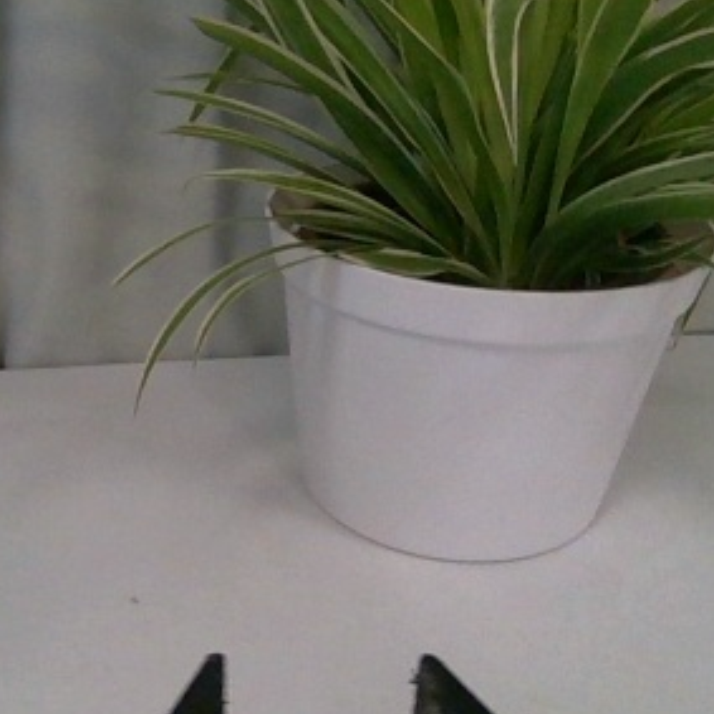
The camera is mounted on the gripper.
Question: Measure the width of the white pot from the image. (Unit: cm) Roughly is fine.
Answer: approx. 14 cm

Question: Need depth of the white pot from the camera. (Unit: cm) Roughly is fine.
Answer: approx. 38 cm

